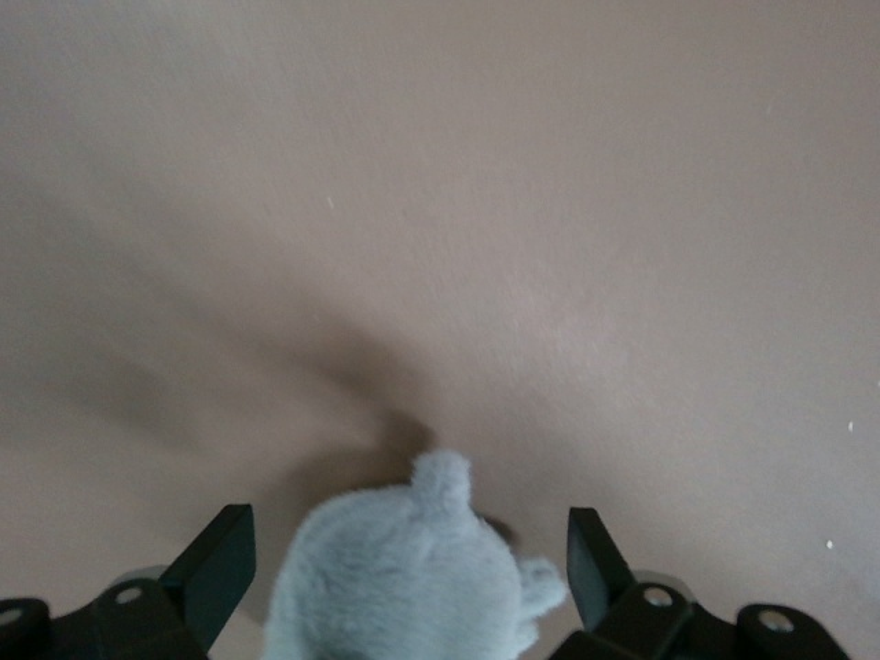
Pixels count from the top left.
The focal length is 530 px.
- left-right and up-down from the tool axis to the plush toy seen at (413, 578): 1 mm to the right, 12 mm down
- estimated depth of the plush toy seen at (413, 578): 163 mm
